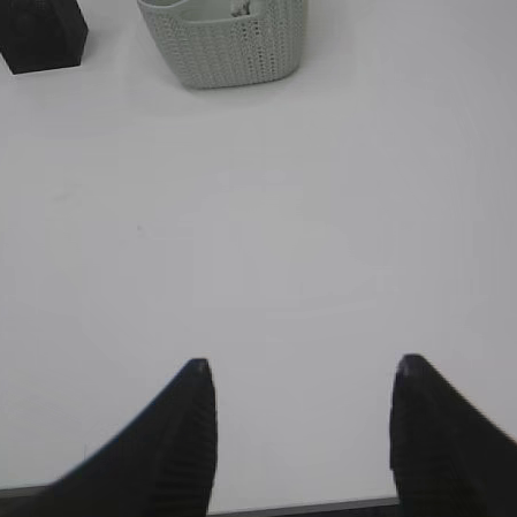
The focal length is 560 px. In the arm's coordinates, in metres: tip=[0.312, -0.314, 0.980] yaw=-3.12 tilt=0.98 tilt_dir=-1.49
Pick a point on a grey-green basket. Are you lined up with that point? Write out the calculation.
Grey-green basket: pixel (228, 52)
Where the gripper would land if lowered straight down: (330, 513)
Gap right in the picture ≈ -0.073 m
Gap up in the picture ≈ 0.379 m
Picture right, in the arm's axes = (cos(yaw), sin(yaw)) = (cos(-3.12), sin(-3.12)) = (-1.000, -0.022)
Picture up, in the arm's axes = (-sin(yaw), cos(yaw)) = (0.022, -1.000)
Move = gap right × picture right + gap up × picture up = -0.073 × (-1.000, -0.022) + 0.379 × (0.022, -1.000) = (0.081, -0.377) m
Target = tip + move = (0.312, -0.314) + (0.081, -0.377) = (0.393, -0.691) m
Distance to move = √(0.081² + (-0.377)²) = 0.386 m
Lined up (within 0.02 m)? 0.386 ≥ 0.02, so no
